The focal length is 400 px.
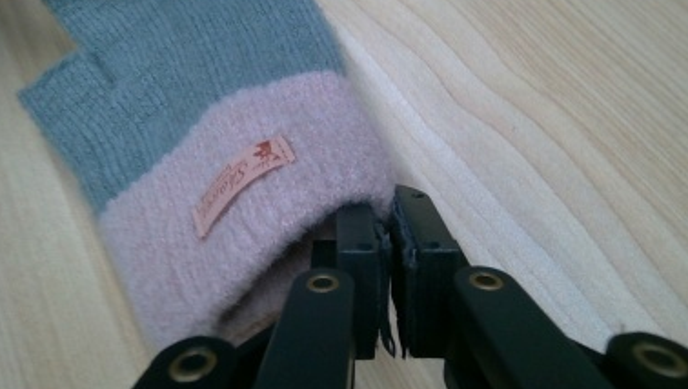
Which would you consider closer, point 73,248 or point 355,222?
point 355,222

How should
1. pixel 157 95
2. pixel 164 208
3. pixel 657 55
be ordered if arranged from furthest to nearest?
pixel 657 55, pixel 157 95, pixel 164 208

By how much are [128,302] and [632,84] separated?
0.203 metres

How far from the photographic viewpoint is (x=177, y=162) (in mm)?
119

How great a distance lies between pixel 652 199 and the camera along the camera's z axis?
139 millimetres

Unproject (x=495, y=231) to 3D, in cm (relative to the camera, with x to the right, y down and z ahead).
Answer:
(5.3, 1.3, 13.7)

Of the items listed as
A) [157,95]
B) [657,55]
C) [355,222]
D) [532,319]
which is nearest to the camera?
[532,319]

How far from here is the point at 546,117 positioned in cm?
15.1

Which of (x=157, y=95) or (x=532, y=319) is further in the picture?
(x=157, y=95)

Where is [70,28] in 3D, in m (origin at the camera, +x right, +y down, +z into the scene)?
(-0.105, -0.064, 0.150)

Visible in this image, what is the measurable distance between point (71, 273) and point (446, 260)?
130 mm

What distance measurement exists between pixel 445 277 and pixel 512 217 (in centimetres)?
7.7

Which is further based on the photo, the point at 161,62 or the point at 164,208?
the point at 161,62

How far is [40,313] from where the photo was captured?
0.432ft

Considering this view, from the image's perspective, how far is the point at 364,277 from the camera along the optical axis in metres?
0.072

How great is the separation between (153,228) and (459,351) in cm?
8.3

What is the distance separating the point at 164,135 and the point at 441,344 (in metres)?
0.105

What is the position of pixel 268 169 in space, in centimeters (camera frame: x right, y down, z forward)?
(-1.7, -0.6, 9.0)

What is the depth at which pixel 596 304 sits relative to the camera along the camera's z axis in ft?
0.420

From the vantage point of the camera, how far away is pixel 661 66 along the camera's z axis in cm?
15.6

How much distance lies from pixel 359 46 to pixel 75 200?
0.408 feet

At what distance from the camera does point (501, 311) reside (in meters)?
0.061

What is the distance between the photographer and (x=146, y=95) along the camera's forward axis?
0.137 m
